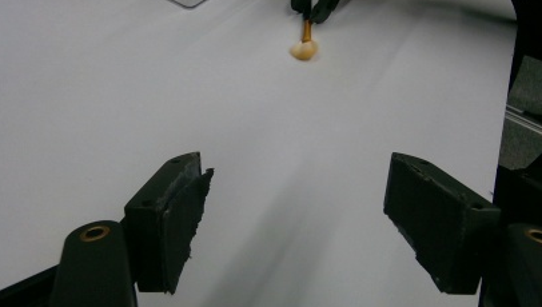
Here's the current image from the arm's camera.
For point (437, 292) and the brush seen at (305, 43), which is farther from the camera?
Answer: The brush seen at (305, 43) is further away.
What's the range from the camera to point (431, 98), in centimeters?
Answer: 26.3 centimeters.
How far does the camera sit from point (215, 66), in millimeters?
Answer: Estimated at 254 millimeters.
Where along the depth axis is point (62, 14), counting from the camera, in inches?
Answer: That's 10.6 inches.
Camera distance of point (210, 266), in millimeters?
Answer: I'd say 164 millimeters.
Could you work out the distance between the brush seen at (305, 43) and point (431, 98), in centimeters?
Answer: About 12.8 centimeters apart.
